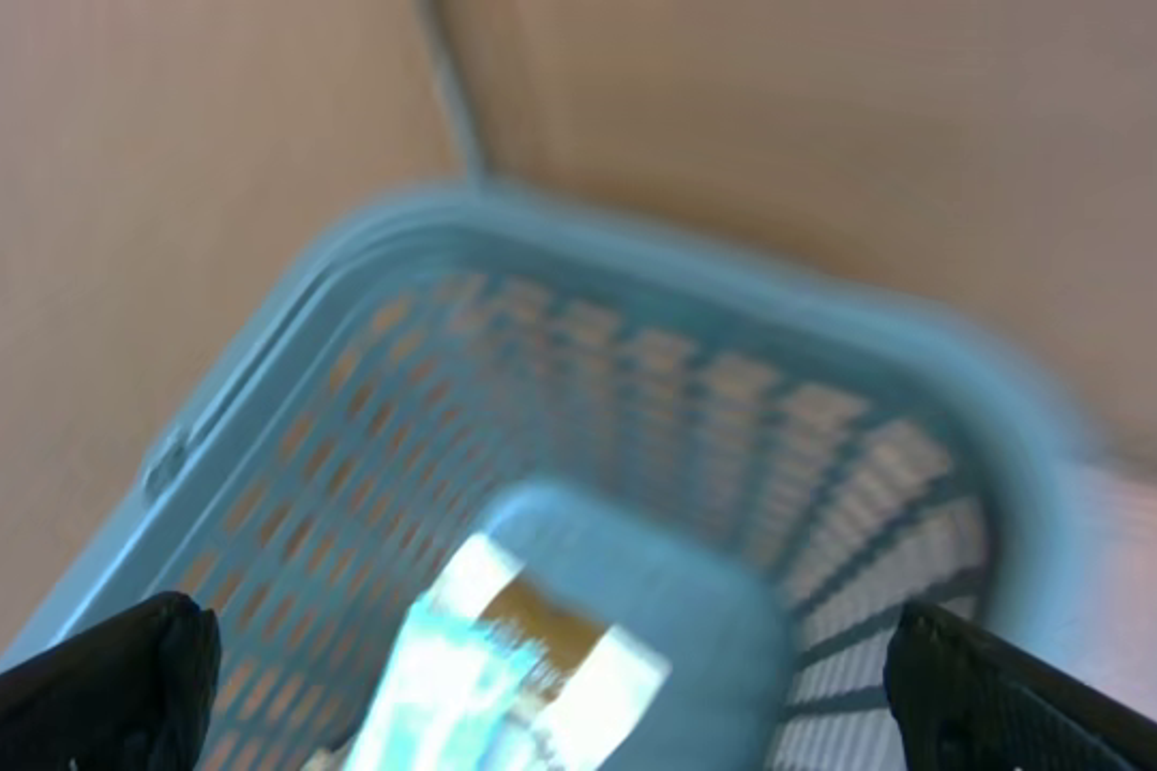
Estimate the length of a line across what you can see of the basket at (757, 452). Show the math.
True span ≈ 31.1 cm
Edge pixels: (144, 477), (1072, 477)
Span in the image = 1072 - 144 = 928 px
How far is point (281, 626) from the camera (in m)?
0.351
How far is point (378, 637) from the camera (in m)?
0.436
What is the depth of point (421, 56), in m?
0.547
